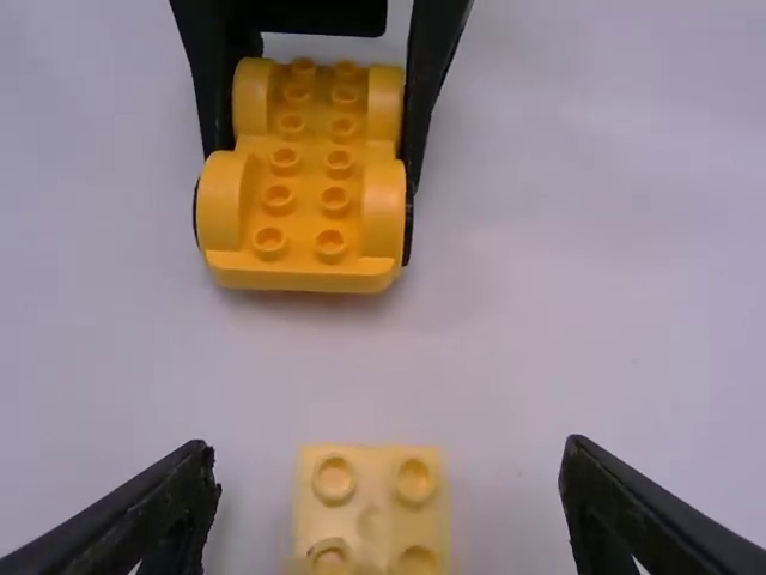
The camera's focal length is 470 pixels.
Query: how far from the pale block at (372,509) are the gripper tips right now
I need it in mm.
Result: 9 millimeters.
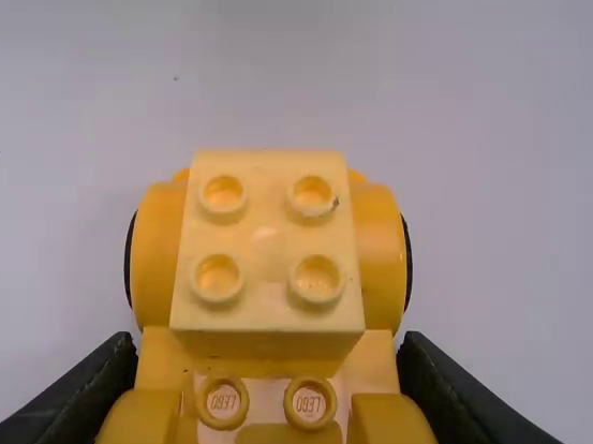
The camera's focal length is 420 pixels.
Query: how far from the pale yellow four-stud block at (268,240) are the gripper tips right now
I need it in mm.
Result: 34 millimeters.
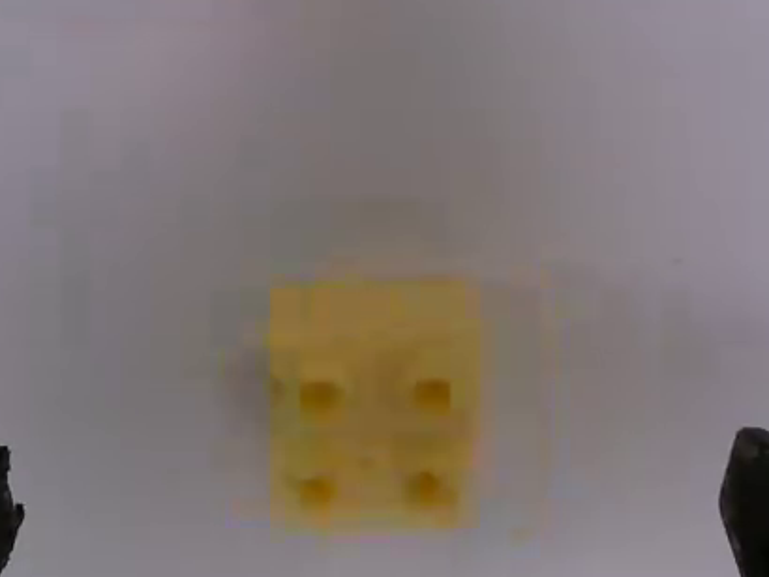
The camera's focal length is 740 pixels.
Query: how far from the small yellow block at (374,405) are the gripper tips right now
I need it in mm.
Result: 11 millimeters.
